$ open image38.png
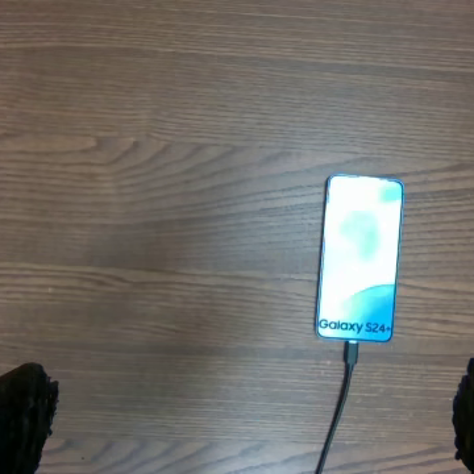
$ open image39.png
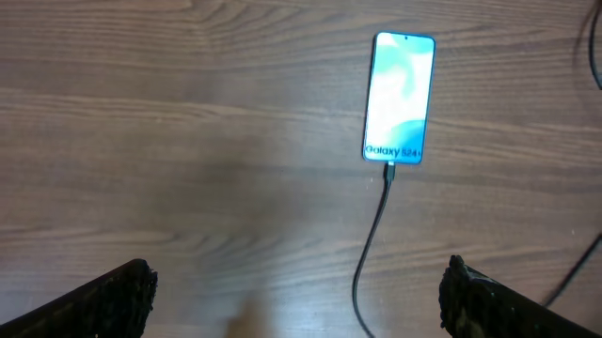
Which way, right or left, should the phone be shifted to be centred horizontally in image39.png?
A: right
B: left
B
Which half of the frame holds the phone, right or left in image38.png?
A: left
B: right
B
